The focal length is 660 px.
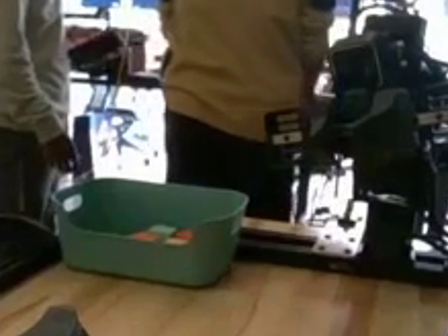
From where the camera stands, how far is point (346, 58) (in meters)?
0.624

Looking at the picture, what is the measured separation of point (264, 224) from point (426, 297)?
253 millimetres

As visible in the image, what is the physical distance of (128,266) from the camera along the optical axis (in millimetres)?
696

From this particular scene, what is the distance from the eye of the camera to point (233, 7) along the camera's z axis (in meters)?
1.192

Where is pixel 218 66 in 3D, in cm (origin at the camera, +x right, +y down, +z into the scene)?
(-1.3, -18.0, 121.1)

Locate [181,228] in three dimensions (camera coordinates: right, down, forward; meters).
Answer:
(-0.054, 0.075, 0.812)

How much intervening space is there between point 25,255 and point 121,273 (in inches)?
4.37

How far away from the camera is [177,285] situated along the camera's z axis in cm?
67.2

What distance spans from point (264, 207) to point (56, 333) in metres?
1.129

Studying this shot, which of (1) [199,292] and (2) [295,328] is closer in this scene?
(2) [295,328]

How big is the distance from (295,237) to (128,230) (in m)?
0.210

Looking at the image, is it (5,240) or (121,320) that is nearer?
(121,320)

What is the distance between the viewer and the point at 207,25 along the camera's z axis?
120.8cm

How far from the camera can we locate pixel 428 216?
0.746 meters

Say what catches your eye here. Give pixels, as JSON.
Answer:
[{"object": "green tray", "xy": [154, 234]}]

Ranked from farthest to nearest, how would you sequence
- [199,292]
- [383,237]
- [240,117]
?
[240,117]
[383,237]
[199,292]

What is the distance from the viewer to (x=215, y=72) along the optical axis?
1212 mm

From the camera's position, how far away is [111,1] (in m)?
4.098
